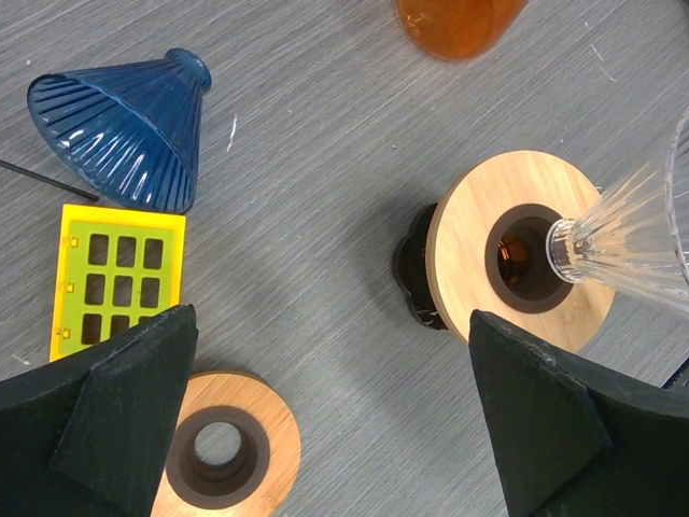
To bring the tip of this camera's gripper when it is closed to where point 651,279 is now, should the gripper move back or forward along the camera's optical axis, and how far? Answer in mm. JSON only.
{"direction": "forward", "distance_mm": 24}

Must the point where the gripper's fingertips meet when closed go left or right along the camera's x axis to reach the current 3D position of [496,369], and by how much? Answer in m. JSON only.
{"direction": "right", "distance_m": 0.045}

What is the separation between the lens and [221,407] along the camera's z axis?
0.28 metres

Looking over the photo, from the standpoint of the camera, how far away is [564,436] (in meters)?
0.09

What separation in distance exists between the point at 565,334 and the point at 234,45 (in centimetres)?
27.4

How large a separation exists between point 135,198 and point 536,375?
255 millimetres

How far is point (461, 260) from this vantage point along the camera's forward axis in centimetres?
24.5

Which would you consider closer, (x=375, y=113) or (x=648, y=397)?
(x=648, y=397)

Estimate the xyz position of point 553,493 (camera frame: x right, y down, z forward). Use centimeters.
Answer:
(4.2, 4.7, 9.2)

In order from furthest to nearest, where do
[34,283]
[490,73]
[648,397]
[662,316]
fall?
1. [662,316]
2. [490,73]
3. [34,283]
4. [648,397]

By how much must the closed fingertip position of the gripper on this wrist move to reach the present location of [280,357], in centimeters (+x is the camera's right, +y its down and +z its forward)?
(-3.9, 4.7, 16.2)

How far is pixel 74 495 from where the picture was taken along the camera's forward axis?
8.1cm

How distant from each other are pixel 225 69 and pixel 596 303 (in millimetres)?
272

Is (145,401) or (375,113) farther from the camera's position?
(375,113)

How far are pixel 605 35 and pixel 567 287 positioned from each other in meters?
0.26

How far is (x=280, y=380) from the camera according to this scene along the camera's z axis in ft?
1.02

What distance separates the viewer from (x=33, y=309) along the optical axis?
0.27 m

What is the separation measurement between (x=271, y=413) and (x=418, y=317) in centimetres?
12.1

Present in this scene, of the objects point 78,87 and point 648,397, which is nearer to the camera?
point 648,397

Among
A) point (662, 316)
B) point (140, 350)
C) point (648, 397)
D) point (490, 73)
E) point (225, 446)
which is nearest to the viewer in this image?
point (648, 397)

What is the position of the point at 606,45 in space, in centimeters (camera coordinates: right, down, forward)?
(22.3, -18.0, 39.5)

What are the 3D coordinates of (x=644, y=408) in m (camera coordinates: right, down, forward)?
(0.044, 0.022, 0.068)

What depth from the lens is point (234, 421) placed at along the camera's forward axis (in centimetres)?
28.0

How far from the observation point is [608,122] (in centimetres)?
39.4

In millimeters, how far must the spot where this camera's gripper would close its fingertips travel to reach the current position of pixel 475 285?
122

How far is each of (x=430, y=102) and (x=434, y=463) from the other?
0.875 feet

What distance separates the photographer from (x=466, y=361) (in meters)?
0.35
